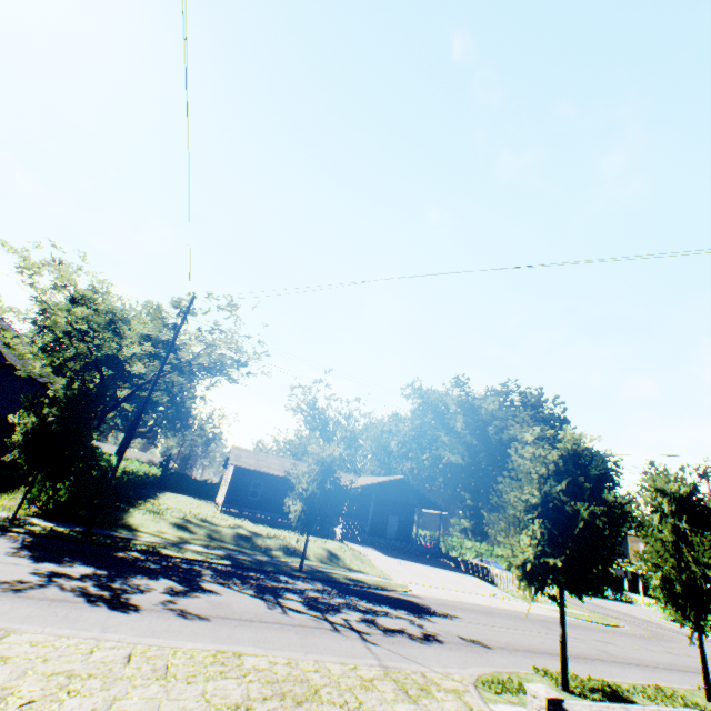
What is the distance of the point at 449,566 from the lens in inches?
1223

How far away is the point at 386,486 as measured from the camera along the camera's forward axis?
33875mm

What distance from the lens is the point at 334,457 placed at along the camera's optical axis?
737 inches

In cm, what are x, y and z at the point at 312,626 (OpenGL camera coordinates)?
(-122, -773, -1016)

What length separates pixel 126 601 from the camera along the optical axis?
29.3 feet

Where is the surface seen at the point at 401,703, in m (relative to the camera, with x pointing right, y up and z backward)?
(0.88, -6.62, -6.76)

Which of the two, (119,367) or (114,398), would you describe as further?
(114,398)

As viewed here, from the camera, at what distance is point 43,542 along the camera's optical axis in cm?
1283

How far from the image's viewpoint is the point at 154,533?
62.5 ft

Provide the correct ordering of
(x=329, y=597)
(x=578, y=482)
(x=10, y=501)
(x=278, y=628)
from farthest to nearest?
(x=10, y=501)
(x=329, y=597)
(x=578, y=482)
(x=278, y=628)

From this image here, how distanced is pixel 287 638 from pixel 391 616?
19.2ft

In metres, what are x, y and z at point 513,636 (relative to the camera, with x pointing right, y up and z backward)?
(6.32, -11.21, -14.20)

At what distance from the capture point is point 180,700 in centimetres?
543

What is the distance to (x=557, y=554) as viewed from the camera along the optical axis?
376 inches

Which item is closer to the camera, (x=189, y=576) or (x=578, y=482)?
(x=578, y=482)

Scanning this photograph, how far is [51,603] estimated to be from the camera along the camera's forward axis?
7.88m

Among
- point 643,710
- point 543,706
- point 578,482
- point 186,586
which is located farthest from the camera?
point 186,586

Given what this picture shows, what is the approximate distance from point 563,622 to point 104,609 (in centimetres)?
1165

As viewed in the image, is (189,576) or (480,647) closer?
(480,647)

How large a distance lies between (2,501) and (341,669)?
802 inches

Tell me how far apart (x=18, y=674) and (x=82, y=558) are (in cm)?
825

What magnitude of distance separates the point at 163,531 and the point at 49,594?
12990 millimetres

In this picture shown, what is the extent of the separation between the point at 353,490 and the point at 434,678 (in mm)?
10382
